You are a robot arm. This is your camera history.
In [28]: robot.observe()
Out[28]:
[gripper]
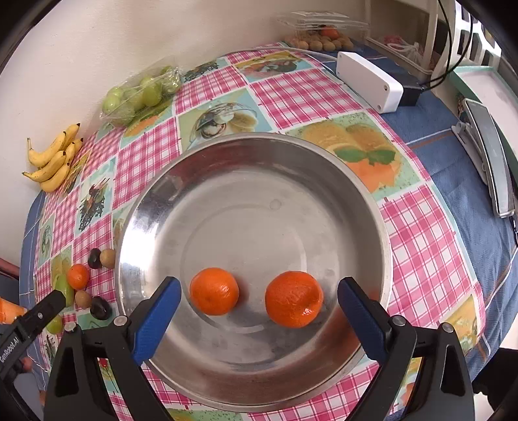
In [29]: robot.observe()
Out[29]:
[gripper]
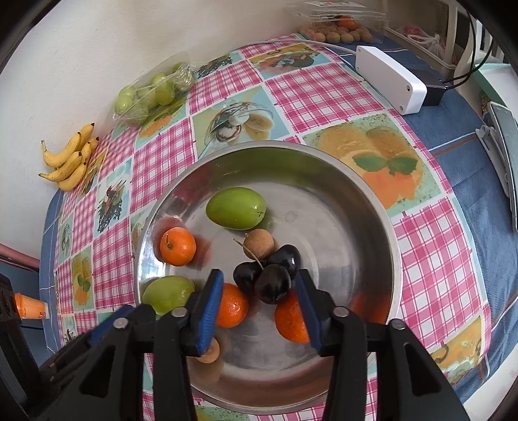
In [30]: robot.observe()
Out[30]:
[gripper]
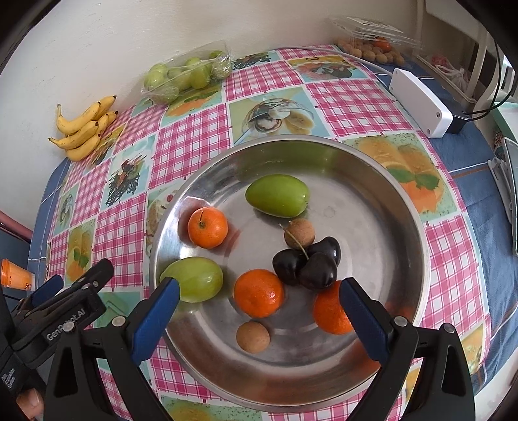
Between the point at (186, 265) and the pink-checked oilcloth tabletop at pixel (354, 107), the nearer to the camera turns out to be the point at (186, 265).
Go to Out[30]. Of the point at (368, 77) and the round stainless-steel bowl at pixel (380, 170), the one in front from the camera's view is the round stainless-steel bowl at pixel (380, 170).
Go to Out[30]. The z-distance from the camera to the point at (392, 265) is 13.7cm.
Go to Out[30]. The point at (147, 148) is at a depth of 28.3cm.
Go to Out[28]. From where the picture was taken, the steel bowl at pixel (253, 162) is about 19.1cm away.
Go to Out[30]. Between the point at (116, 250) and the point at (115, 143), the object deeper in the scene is the point at (115, 143).
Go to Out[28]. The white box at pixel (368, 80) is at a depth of 19.5cm.
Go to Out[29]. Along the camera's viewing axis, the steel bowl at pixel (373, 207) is 12.6cm out.
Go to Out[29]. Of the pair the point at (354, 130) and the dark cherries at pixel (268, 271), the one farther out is the point at (354, 130).
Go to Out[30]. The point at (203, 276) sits 14.4cm from the camera.
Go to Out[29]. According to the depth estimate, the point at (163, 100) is 30.5cm from the camera.
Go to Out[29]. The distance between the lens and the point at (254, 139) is 22.2cm.
